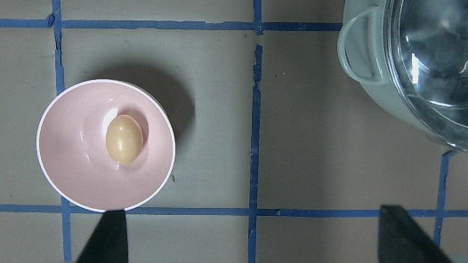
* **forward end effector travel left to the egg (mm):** 307
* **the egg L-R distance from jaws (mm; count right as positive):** -122
